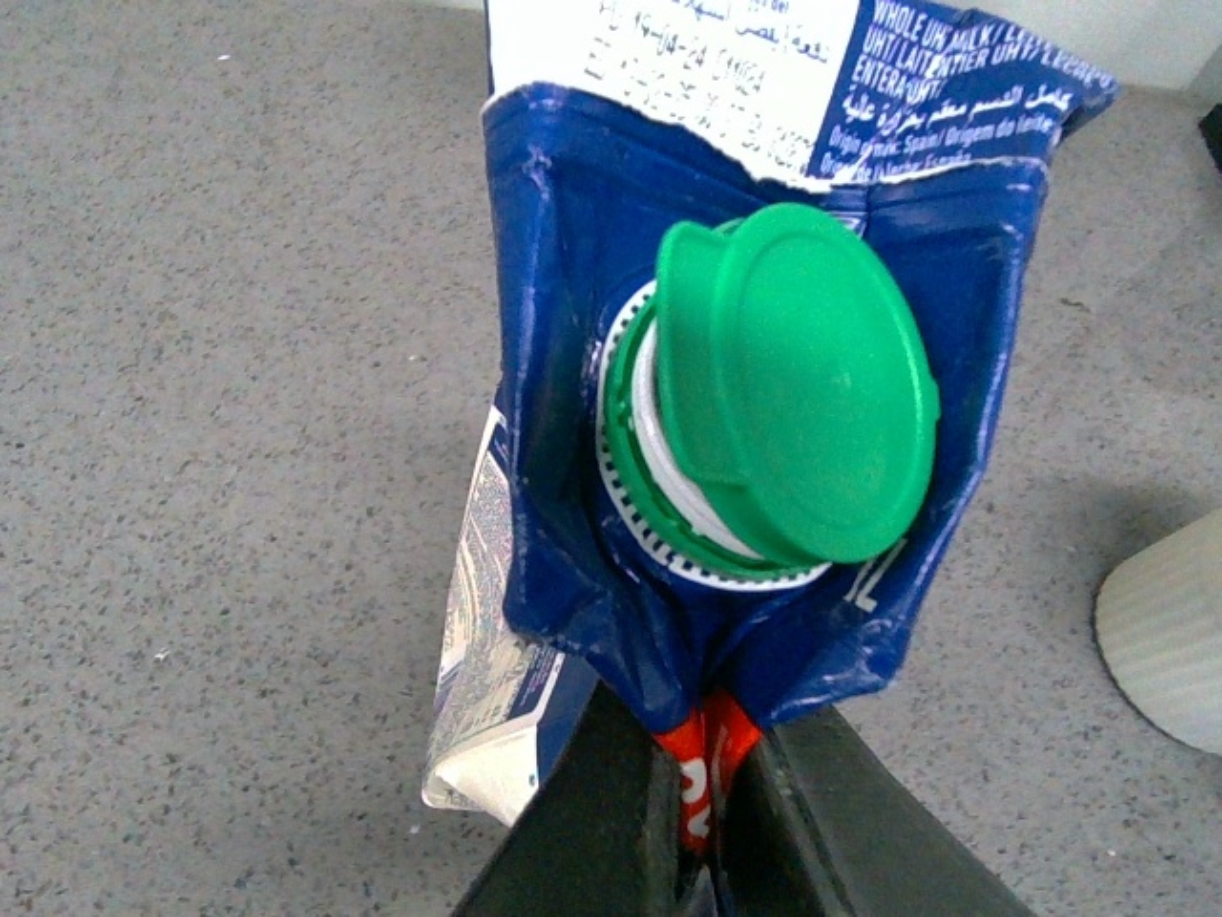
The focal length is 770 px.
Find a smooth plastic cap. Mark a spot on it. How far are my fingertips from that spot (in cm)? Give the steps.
Where the fingertips would meet: pixel (687, 609), depth ≈ 10.2 cm
Smooth plastic cap: pixel (795, 381), depth ≈ 6.4 cm
Ahead = object depth − fingertip depth = 6.4 − 10.2 = -3.8 cm
Right of the fingertips ≈ 0.5 cm
Down from the fingertips ≈ -2.6 cm
Straight-line distance = √(ahead² + right² + down²) = √((-3.8)² + 0.5² + (-2.6)²) = 4.6 cm
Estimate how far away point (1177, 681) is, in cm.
25.1
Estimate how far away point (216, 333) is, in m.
0.303
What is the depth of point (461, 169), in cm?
36.5
